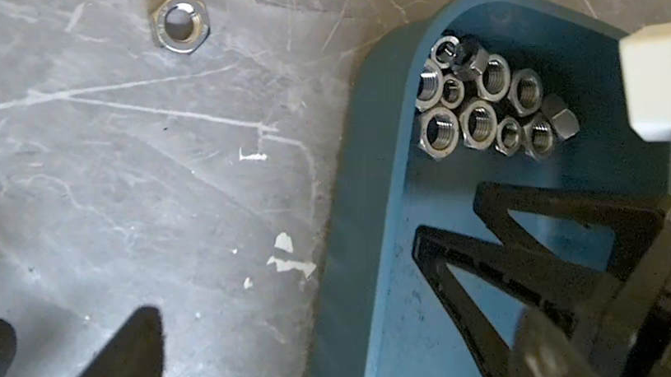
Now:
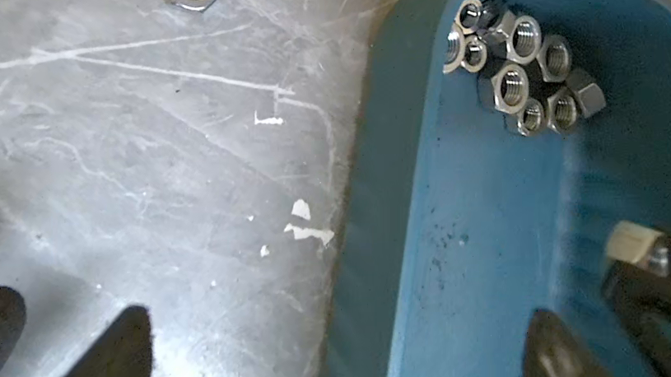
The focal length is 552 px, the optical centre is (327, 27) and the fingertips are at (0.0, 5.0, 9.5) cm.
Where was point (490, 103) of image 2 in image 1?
[460, 139]
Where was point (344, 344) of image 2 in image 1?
[324, 375]
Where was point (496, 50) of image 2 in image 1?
[470, 86]
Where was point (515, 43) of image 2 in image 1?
[485, 81]
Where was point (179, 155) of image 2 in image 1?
[165, 191]
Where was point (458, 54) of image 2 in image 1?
[437, 91]
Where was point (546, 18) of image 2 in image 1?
[518, 54]
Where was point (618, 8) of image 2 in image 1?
[588, 47]
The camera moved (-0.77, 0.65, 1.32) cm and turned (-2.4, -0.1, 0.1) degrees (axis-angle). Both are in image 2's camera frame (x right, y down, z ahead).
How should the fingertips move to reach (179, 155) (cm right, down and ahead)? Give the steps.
Same point in image 1: (165, 191)
Lens distortion: small, but non-square pixels can throw off triangulation
Depth: about 21.2 cm
Right of the camera: about -5.7 cm
Down from the camera: about 4.6 cm
Offset = (right, down, depth) - fingertips = (-5.7, 4.6, 21.2) - (0.0, 5.0, 9.5) = (-5.7, -0.4, 11.7) cm
Between the fingers? no
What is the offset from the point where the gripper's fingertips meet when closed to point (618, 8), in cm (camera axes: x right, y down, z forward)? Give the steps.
Same point in image 1: (588, 47)
Lens distortion: small
Without the rotation = (588, 47) rotated by (2.4, 0.1, -0.1) degrees = (589, 23)
Disparity in x = 589 - 618 = -29 px
Pixels from centre = 589 - 327 = 262 px
Depth = (focal length * move right - pixels from centre * move ahead) / disparity = (552 * (-0.77) - 262 * 1.32) / (-29) = (-425.04 - 345.84) / (-29) = -770.88 / (-29) = 26.6 cm
Right of the camera = (x - centre x) * depth / focal length = (618 - 327) * 26.6 / 552 = 14.0 cm
Down from the camera = (y - centre y) * depth / focal length = (8 - 27) * 26.6 / 552 = -0.9 cm
Offset = (right, down, depth) - fingertips = (14.0, -0.9, 26.6) - (0.0, 5.0, 9.5) = (14.0, -5.9, 17.1) cm
Between the fingers? no
